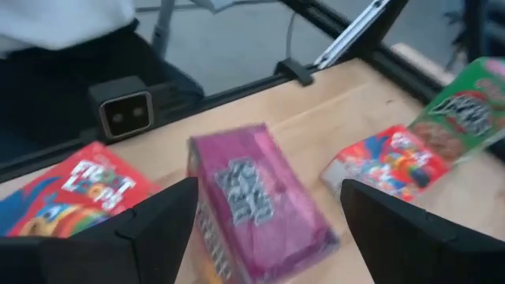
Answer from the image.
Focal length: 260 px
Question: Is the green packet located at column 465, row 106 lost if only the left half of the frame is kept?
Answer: Yes.

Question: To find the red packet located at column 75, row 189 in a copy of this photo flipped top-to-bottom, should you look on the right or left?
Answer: Left.

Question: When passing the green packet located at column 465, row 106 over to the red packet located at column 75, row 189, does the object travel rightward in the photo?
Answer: No.

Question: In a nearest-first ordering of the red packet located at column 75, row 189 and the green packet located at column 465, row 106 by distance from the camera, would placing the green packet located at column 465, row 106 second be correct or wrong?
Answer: Correct.

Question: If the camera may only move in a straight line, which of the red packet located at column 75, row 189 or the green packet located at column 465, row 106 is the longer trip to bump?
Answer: The green packet.

